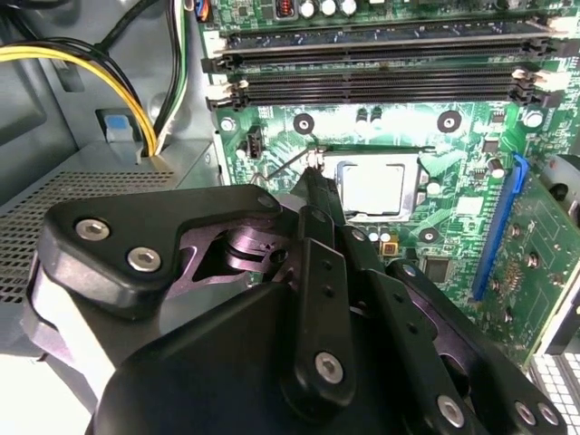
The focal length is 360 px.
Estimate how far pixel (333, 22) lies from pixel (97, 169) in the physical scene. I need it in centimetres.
Measured in 3D, the distance from pixel (97, 169) to pixel (333, 22) is 14.9cm.

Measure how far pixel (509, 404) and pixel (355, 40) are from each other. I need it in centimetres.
The distance from pixel (509, 404) to pixel (355, 40) is 13.1cm.

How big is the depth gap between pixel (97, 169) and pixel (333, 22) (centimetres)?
The depth offset of pixel (97, 169) relative to pixel (333, 22) is 3.7cm.

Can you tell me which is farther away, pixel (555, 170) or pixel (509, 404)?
Checking pixel (555, 170) against pixel (509, 404), the farther from the camera turns out to be pixel (555, 170).

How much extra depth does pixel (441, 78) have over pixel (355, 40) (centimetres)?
The camera's distance to pixel (441, 78) is greater than its distance to pixel (355, 40) by 2.5cm.

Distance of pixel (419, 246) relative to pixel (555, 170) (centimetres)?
Between pixel (555, 170) and pixel (419, 246), the distance is 9.2cm.

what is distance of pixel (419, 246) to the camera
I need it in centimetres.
Pixel (419, 246) lies at roughly 23.4cm from the camera.

